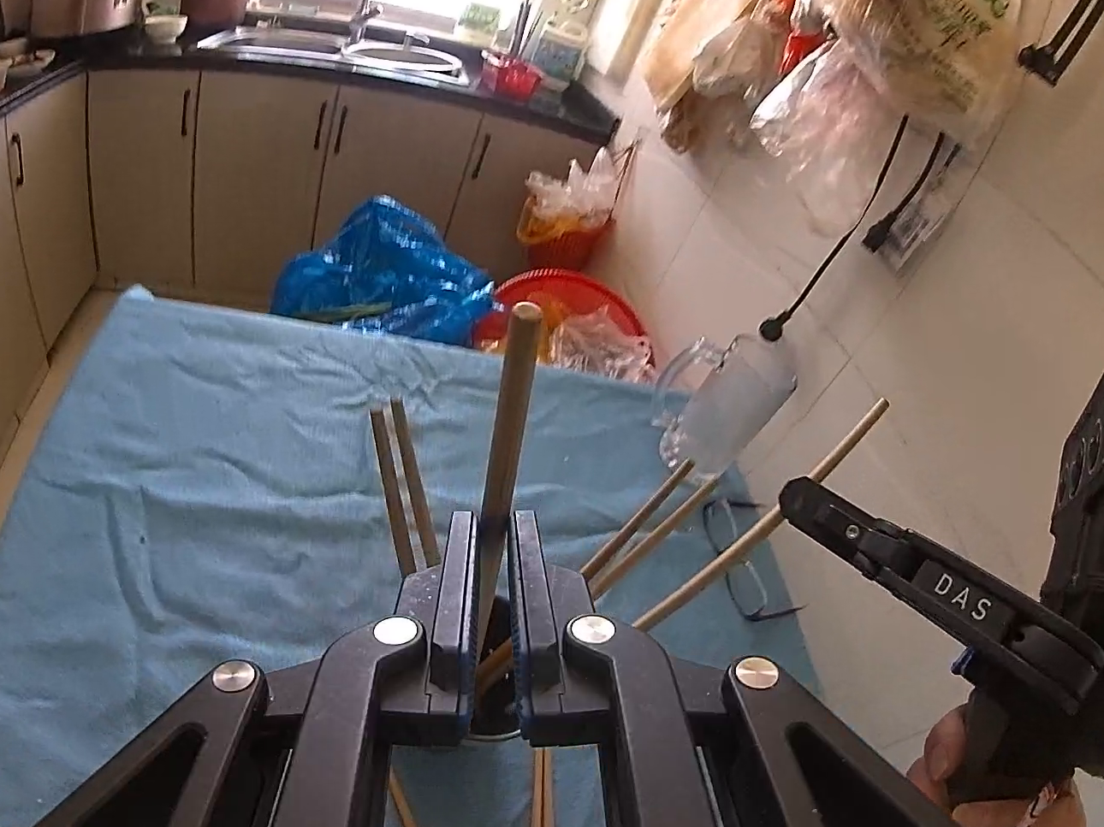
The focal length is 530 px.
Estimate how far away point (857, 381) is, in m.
0.54
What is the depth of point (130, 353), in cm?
40.2
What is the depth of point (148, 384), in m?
0.39
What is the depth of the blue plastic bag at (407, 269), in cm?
80.6
